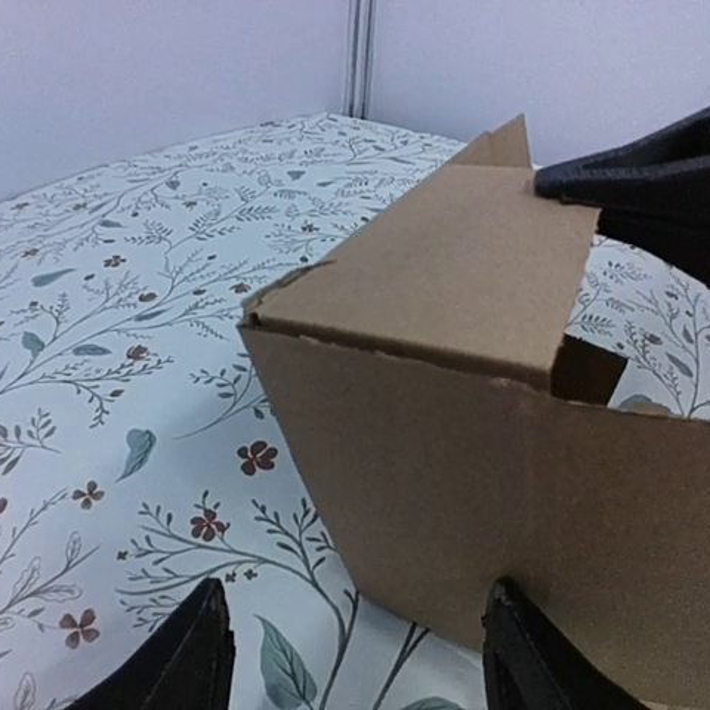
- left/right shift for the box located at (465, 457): right by 18 mm
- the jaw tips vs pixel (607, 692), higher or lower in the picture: higher
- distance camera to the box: 84 mm
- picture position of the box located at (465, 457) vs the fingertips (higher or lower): higher
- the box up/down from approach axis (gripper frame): up by 34 mm
